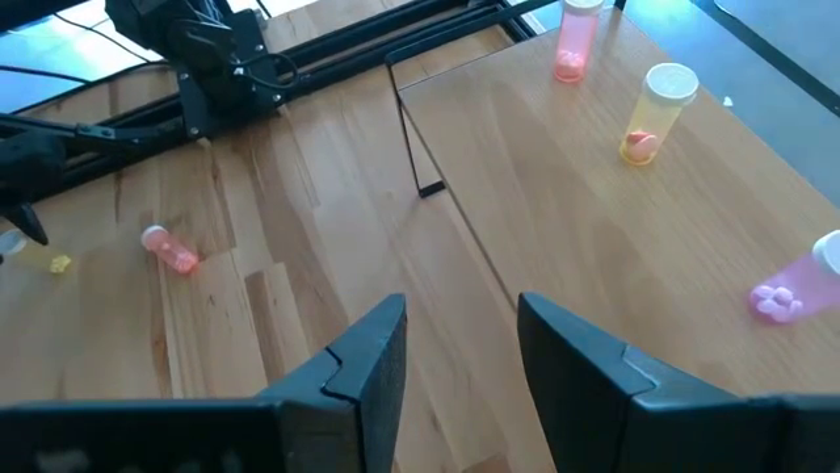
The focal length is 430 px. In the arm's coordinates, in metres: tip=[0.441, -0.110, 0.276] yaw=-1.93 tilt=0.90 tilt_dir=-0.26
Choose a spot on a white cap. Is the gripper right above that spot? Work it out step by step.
White cap: pixel (672, 83)
Where the gripper would land: (488, 433)
Error right in the image ≈ 0.113 m
Error up in the image ≈ 0.148 m
Image right, in the arm's axes = (cos(yaw), sin(yaw)) = (cos(-1.93), sin(-1.93)) = (-0.352, -0.936)
Image up, in the arm's axes = (-sin(yaw), cos(yaw)) = (0.936, -0.352)
Move = error right · image right + error up · image up = 0.113 · (-0.352, -0.936) + 0.148 · (0.936, -0.352) = (0.099, -0.158) m
Target = tip + move = (0.441, -0.110) + (0.099, -0.158) = (0.540, -0.268) m
Distance to move = √(0.099² + (-0.158)²) = 0.186 m
Lined up (within 0.02 m)? 0.186 ≥ 0.02, so no
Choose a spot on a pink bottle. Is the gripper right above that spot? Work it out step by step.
Pink bottle: pixel (579, 25)
Where the gripper would land: (488, 433)
Error right in the image ≈ 0.080 m
Error up in the image ≈ 0.225 m
Image right, in the arm's axes = (cos(yaw), sin(yaw)) = (cos(-1.93), sin(-1.93)) = (-0.352, -0.936)
Image up, in the arm's axes = (-sin(yaw), cos(yaw)) = (0.936, -0.352)
Move = error right · image right + error up · image up = 0.080 · (-0.352, -0.936) + 0.225 · (0.936, -0.352) = (0.182, -0.154) m
Target = tip + move = (0.441, -0.110) + (0.182, -0.154) = (0.623, -0.264) m
Distance to move = √(0.182² + (-0.154)²) = 0.238 m
Lined up (within 0.02 m)? 0.238 ≥ 0.02, so no
